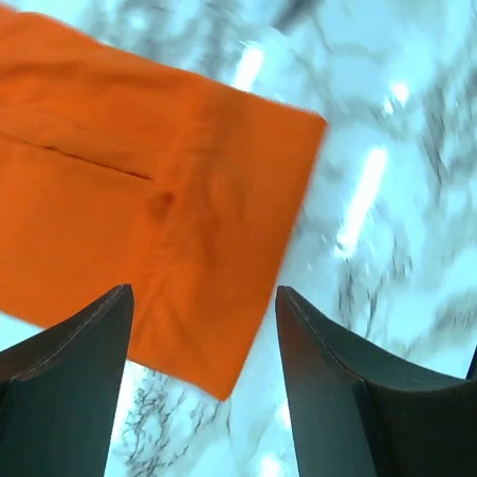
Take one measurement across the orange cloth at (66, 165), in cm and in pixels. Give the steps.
Real size ≈ 20.4 cm
Endpoints: (13, 314), (109, 47)
Size in the image = √((109 − 13)² + (314 − 47)²) = 284 px
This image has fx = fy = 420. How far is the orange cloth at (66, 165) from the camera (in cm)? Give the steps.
Depth = focal length × real size ÷ size in the image = 420 × 20.4 ÷ 284 = 30.2 cm
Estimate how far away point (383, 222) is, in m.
0.29
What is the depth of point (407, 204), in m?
0.30
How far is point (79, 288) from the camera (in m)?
0.29
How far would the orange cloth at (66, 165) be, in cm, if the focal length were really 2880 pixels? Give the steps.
Depth = focal length × real size ÷ size in the image = 2880 × 20.4 ÷ 284 = 206.9 cm
